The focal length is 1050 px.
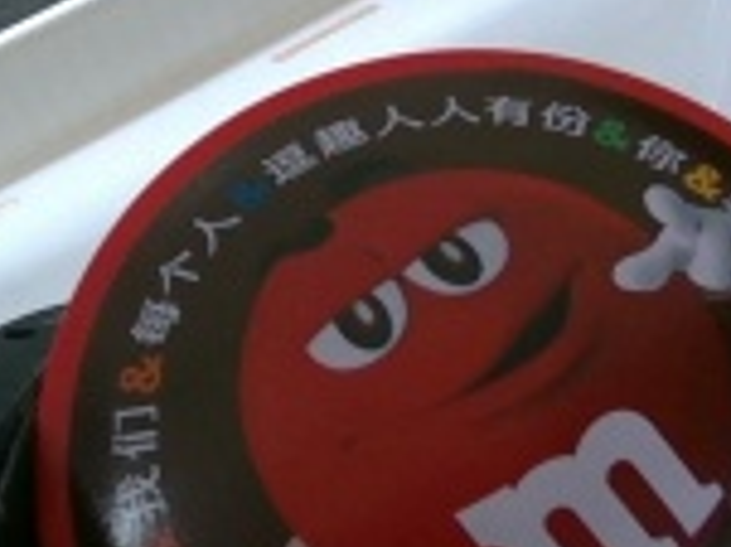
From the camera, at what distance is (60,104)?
283mm

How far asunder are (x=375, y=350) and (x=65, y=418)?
0.077ft

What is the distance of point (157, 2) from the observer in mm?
280

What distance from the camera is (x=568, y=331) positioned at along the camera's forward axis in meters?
0.08

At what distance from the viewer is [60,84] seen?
0.28 m

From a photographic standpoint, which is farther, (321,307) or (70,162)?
(70,162)

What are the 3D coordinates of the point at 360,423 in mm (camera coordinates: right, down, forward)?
(0, 11, 76)

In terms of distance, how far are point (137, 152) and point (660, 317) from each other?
22.7cm

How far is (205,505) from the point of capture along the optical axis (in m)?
0.07

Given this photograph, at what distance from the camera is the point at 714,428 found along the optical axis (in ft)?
0.25

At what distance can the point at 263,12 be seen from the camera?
11.71 inches

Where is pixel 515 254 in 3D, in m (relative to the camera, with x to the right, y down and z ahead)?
(0.012, -0.002, 0.082)

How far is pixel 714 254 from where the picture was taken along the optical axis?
0.08 metres

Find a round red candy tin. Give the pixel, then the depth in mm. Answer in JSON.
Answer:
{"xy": [496, 476], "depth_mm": 74}

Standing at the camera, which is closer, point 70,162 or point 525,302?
point 525,302

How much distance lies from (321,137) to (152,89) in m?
0.22
